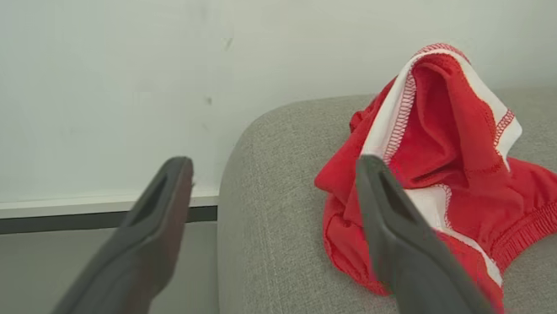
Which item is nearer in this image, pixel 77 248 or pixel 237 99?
pixel 237 99

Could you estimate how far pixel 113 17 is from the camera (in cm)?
49.9

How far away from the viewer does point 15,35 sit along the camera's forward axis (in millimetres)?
499

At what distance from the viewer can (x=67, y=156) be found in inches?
24.21

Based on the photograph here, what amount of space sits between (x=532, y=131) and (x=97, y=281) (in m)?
0.415

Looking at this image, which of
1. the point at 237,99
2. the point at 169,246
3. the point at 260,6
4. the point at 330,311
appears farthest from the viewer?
the point at 237,99

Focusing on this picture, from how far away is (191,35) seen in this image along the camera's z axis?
20.59 inches

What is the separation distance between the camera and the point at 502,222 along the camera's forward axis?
0.829 ft

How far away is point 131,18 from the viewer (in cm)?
50.3

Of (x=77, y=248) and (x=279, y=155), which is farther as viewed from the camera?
(x=77, y=248)

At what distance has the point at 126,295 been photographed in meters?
0.074

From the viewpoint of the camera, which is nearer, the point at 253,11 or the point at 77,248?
the point at 253,11

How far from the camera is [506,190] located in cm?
24.2

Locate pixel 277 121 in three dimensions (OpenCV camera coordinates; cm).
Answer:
(-0.1, -3.7, 42.6)

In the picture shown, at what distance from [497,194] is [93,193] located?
23.82 inches

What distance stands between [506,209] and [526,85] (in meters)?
0.458

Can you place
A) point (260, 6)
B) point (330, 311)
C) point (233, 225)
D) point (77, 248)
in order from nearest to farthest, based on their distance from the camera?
point (330, 311) < point (233, 225) < point (260, 6) < point (77, 248)

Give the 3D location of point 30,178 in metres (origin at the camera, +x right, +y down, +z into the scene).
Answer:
(-0.383, 0.033, 0.632)

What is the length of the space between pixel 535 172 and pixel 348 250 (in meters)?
0.142

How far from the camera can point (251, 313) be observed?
0.982 ft

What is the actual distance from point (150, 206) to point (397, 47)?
1.745 feet

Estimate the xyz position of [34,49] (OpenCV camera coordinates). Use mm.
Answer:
(-306, -135, 512)
